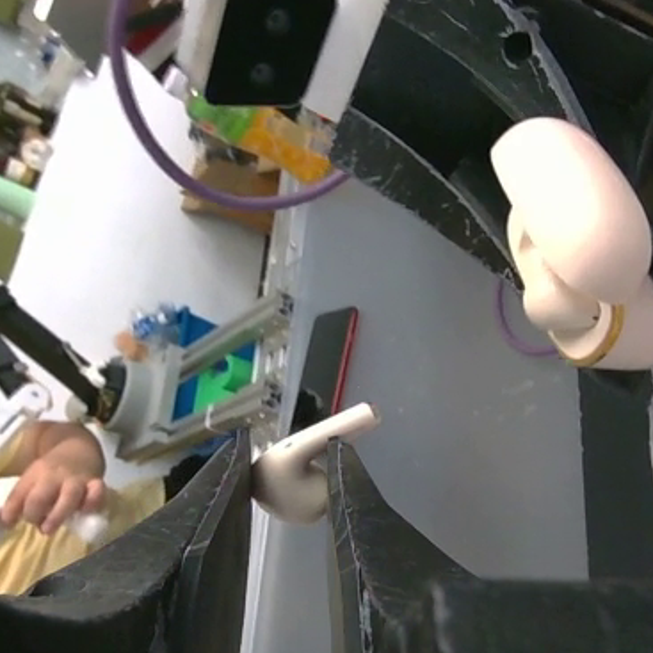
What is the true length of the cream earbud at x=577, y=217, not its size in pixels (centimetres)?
Around 6.2 centimeters, longest side.
